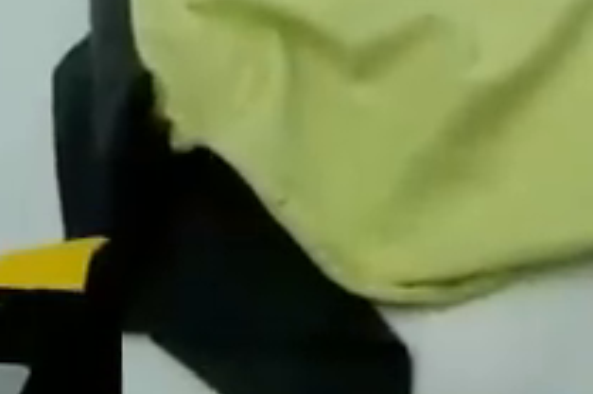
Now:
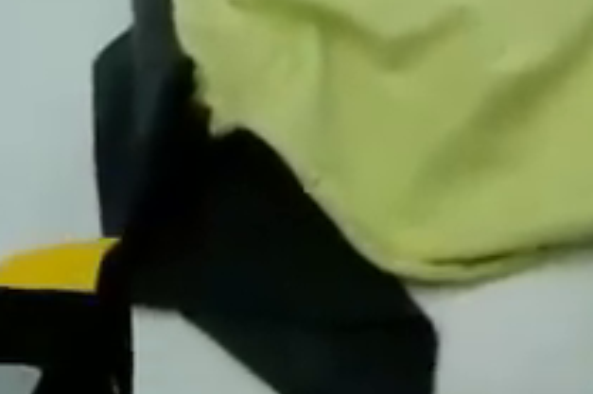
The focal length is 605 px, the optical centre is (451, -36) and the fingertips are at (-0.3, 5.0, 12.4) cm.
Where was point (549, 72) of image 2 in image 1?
[521, 81]
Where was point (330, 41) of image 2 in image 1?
[294, 49]
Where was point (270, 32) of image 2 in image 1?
[232, 40]
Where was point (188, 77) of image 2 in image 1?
[147, 90]
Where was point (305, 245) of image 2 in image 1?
[273, 267]
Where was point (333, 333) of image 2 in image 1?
[304, 359]
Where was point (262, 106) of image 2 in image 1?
[224, 120]
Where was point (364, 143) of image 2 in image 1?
[331, 159]
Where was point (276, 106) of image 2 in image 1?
[239, 120]
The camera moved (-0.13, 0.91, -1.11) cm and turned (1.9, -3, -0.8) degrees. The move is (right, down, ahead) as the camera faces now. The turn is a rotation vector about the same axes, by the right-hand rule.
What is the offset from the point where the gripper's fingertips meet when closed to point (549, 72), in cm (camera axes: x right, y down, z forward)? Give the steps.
Same point in image 1: (521, 81)
Lens distortion: small
With the camera's turn undone = (521, 81) rotated by (-1.9, 3, 0.8) degrees = (552, 104)
Shift in y = 104 - 72 = 32 px
Pixels from centre = 104 - (-36) = 140 px
Depth = (focal length * move down - pixels from centre * move ahead) / shift = (605 * 0.91 - 140 * (-1.11)) / 32 = (550.55 - (-155.4)) / 32 = 705.95 / 32 = 22.1 cm
Right of the camera = (x - centre x) * depth / focal length = (549 - 451) * 22.1 / 605 = 3.6 cm
Down from the camera = (y - centre y) * depth / focal length = (72 - (-36)) * 22.1 / 605 = 3.9 cm
Offset = (right, down, depth) - fingertips = (3.6, 3.9, 22.1) - (-0.3, 5.0, 12.4) = (3.9, -1.1, 9.7) cm
Would the fingertips close on that exact spot? no
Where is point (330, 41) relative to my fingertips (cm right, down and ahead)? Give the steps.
Same point in image 1: (294, 49)
Lens distortion: small
With the camera's turn undone = (294, 49) rotated by (-1.9, 3, 0.8) degrees = (325, 66)
Shift in y = 66 - 41 = 25 px
Pixels from centre = 66 - (-36) = 102 px
Depth = (focal length * move down - pixels from centre * move ahead) / shift = (605 * 0.91 - 102 * (-1.11)) / 25 = (550.55 - (-113.22)) / 25 = 663.77 / 25 = 26.6 cm
Right of the camera = (x - centre x) * depth / focal length = (330 - 451) * 26.6 / 605 = -5.3 cm
Down from the camera = (y - centre y) * depth / focal length = (41 - (-36)) * 26.6 / 605 = 3.4 cm
Offset = (right, down, depth) - fingertips = (-5.3, 3.4, 26.6) - (-0.3, 5.0, 12.4) = (-5.0, -1.6, 14.2) cm
Would the fingertips close on that exact spot? no
